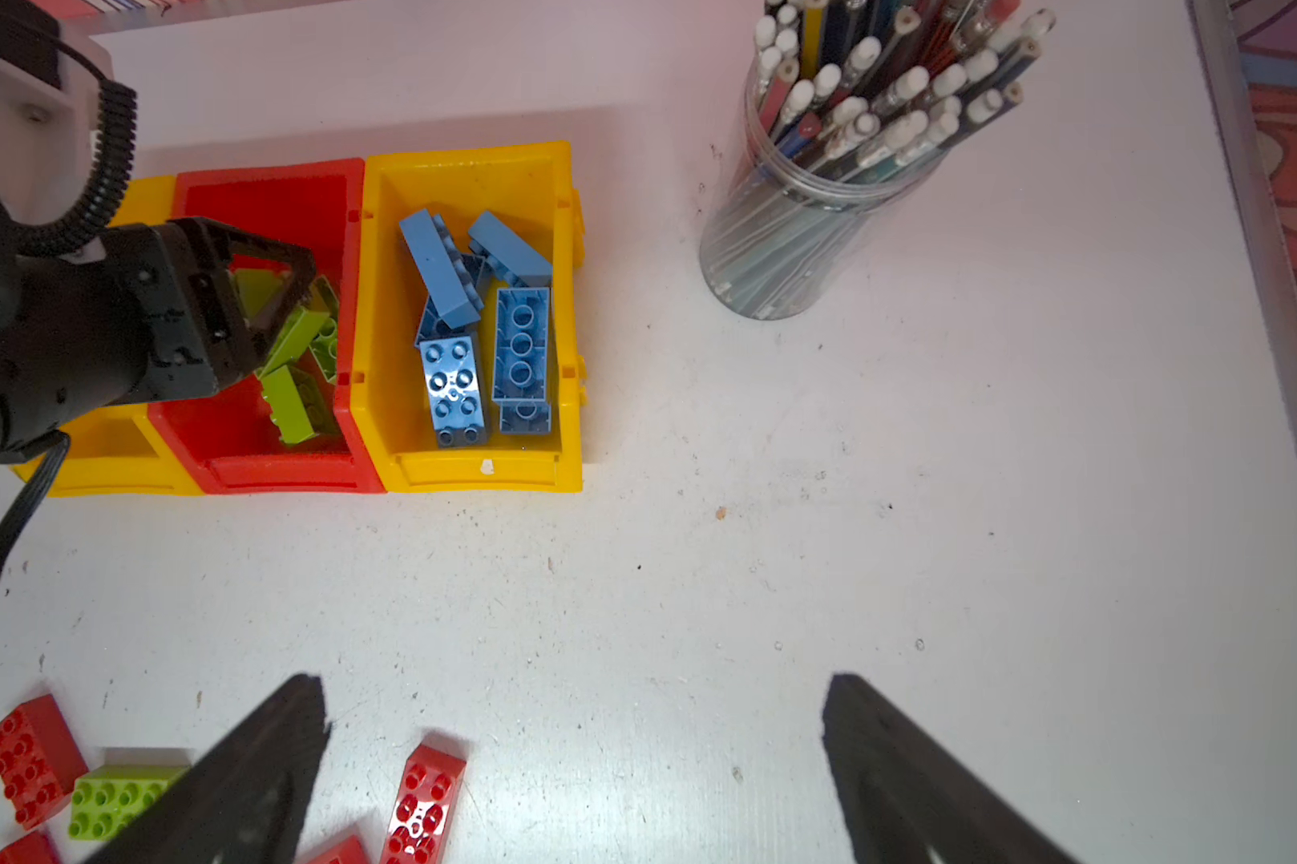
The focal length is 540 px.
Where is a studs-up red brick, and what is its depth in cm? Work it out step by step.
Pixel: (34, 752)
Edges: (13, 711), (58, 810)
Span in the image = sqrt((58 - 13)^2 + (810 - 711)^2) = 109 px
Physical span ≈ 6.5 cm
Distance from the camera = focal length * physical span / span in the image = 540 * 6.5 / 109 = 32.2 cm
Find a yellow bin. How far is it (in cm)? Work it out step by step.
Pixel: (515, 181)
Edges: (357, 316), (574, 316)
Span in the image = 574 - 357 = 217 px
Physical span ≈ 11.9 cm
Distance from the camera = focal length * physical span / span in the image = 540 * 11.9 / 217 = 29.6 cm
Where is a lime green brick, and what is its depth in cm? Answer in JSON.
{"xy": [114, 792], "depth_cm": 33.0}
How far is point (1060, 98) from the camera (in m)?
0.347
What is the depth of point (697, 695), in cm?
31.6
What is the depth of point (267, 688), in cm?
34.8
